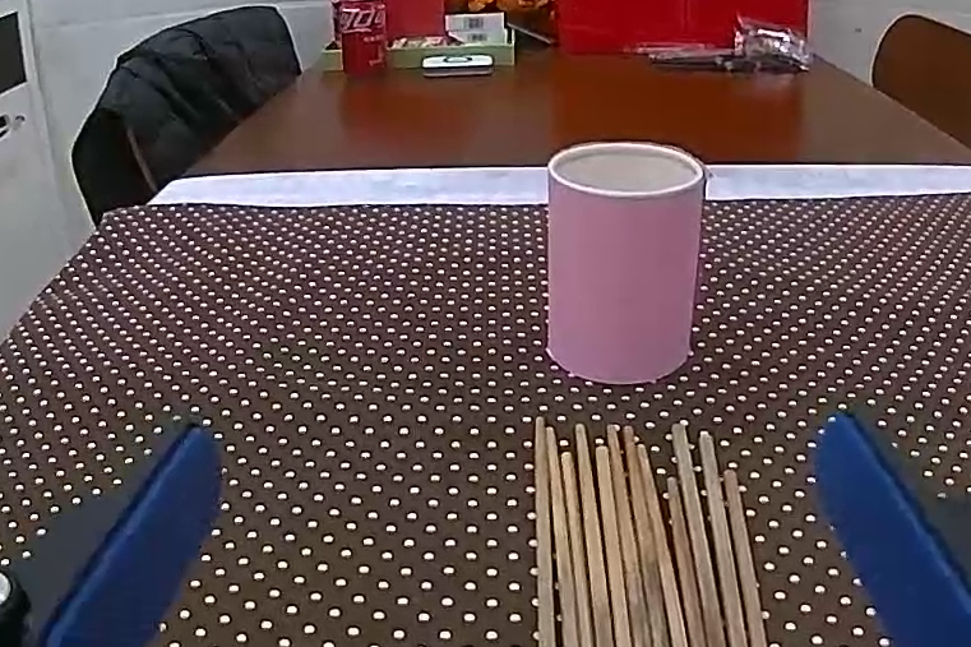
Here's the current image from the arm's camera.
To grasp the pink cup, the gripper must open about 3.0 inches.
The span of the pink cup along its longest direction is 5.2 inches.
